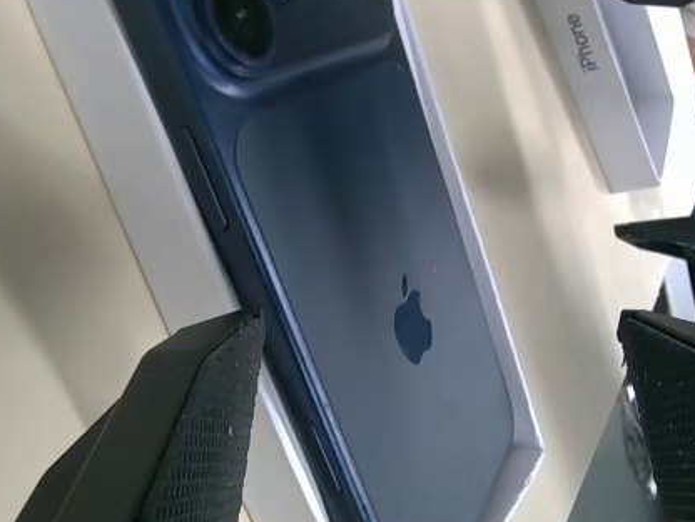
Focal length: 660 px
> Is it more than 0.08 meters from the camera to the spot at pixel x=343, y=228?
yes
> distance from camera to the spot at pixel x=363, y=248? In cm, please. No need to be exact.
Looks like 14 centimeters.
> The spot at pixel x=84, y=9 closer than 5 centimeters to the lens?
no
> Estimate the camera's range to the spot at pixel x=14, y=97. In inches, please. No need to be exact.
5 inches, roughly.
